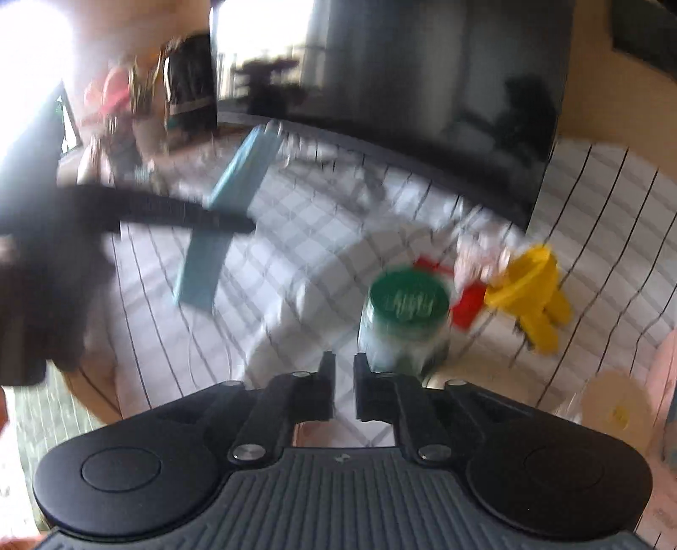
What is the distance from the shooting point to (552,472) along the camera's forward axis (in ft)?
0.137

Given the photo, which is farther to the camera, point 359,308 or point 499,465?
point 359,308

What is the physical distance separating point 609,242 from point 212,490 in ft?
1.438

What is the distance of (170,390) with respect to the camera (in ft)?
0.957

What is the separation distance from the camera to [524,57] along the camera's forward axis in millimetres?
195

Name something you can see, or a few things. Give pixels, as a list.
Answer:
- slanted blue band [245, 171]

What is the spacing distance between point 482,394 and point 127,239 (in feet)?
2.189

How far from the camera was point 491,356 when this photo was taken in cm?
30.2

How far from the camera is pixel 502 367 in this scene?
284mm

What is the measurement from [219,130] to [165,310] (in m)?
0.601

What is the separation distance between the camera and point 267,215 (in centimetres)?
45.3

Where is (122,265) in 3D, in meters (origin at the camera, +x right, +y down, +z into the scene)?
(-0.386, -0.028, 0.470)

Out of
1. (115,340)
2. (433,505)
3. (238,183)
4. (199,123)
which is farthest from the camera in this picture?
(199,123)

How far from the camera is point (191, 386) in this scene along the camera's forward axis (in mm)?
297

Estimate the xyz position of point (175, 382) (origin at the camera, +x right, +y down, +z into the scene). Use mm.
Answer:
(-178, 110, 300)

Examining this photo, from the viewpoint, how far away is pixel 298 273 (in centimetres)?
36.8

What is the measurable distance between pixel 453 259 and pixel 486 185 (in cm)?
11.6

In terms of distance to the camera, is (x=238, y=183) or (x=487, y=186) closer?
(x=238, y=183)
